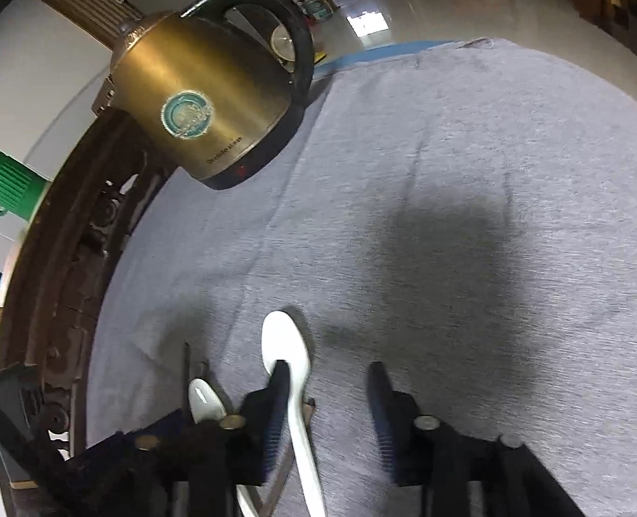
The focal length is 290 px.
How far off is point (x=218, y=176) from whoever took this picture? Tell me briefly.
The depth of point (x=218, y=176) is 0.293 metres.
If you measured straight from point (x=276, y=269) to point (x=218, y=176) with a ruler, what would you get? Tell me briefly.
The Euclidean distance from point (x=276, y=269) to point (x=218, y=176) measures 0.151 metres.
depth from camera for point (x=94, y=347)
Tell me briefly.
By my estimate, point (x=94, y=347) is 0.375 metres from the camera.
